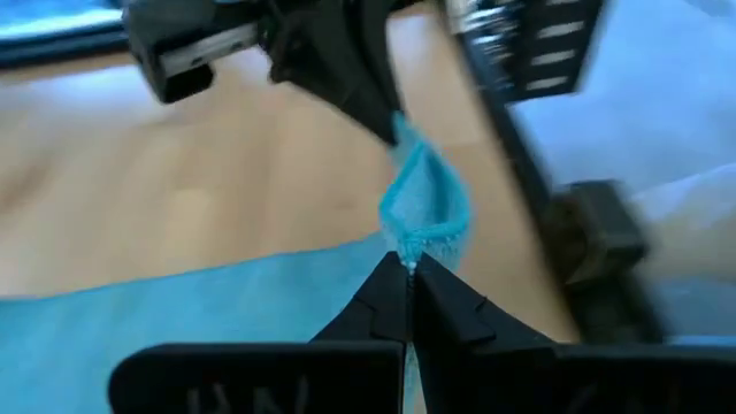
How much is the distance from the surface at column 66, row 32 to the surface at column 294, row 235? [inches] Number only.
22.6
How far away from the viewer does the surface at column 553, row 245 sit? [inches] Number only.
8.8
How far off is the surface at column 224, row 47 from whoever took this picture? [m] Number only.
0.161
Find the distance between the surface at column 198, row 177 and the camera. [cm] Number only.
33.7
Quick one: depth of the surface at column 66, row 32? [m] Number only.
0.562
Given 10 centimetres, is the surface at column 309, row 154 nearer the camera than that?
nope
